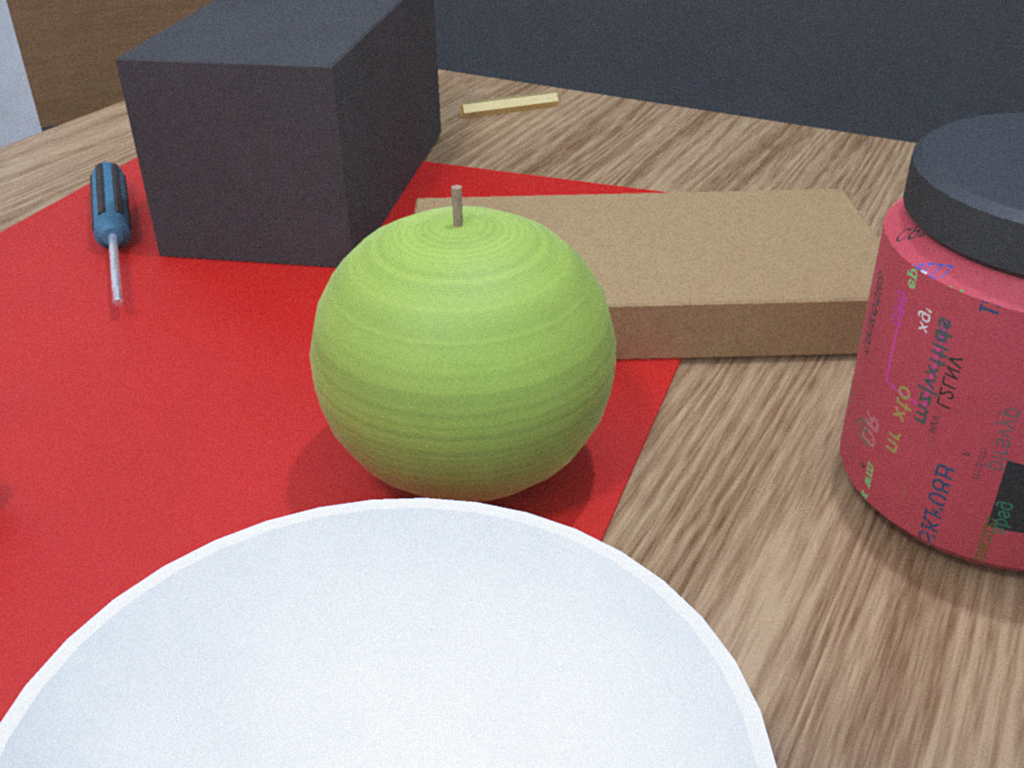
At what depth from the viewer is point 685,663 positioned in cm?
18.9

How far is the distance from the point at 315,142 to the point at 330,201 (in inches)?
0.91

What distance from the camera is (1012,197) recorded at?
22.3 cm

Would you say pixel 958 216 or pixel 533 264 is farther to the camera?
pixel 533 264

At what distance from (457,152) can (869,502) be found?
30.5 centimetres

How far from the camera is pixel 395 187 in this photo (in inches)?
17.83

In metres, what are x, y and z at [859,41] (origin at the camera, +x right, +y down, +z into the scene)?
(0.196, -0.193, 0.581)

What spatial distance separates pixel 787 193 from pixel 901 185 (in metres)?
0.10

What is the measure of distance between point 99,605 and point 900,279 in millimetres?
211

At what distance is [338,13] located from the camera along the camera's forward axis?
0.42m

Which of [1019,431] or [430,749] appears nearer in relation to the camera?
[430,749]

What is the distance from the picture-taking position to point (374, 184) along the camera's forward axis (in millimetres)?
421

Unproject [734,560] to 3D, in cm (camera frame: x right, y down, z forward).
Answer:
(5.8, 4.6, 26.7)

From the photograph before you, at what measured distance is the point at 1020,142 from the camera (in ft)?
0.82

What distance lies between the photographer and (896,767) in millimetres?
215

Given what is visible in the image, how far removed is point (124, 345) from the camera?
0.36 metres
